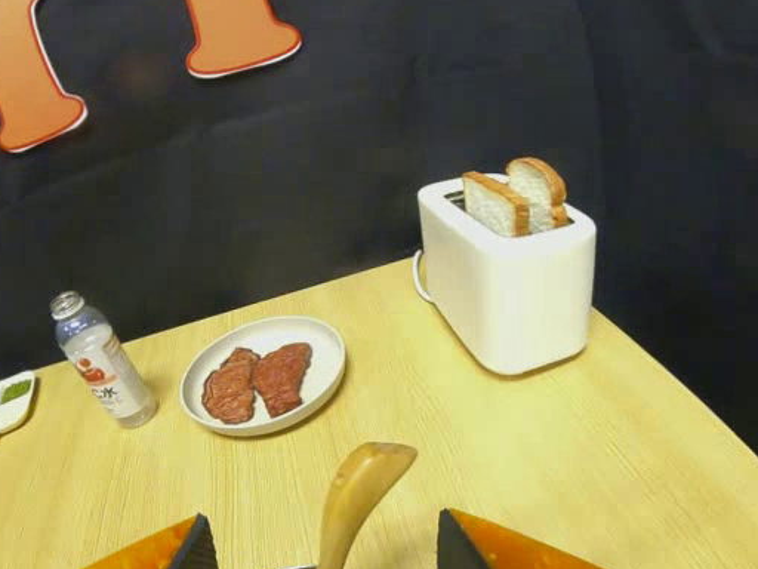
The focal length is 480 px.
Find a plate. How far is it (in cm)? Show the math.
Pixel: (267, 334)
Endpoints: (182, 404), (345, 349)
Size in the image = sqrt((345 - 182)^2 + (404 - 349)^2) = 172 px
True size ≈ 20.9 cm
Distance from the camera = focal length * true size / size in the image = 480 * 20.9 / 172 = 58.3 cm
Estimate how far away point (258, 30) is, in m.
0.559
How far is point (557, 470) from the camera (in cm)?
33.5
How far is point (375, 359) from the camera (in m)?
0.548
